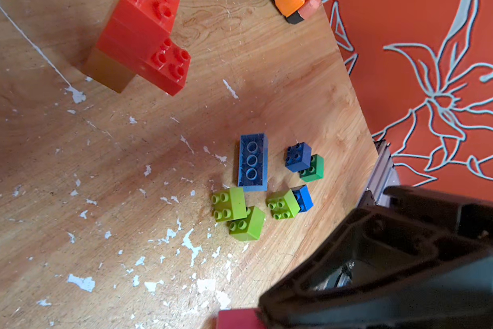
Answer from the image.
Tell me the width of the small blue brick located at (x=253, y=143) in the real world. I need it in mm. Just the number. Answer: 37
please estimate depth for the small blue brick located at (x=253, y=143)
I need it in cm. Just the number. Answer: 32.7
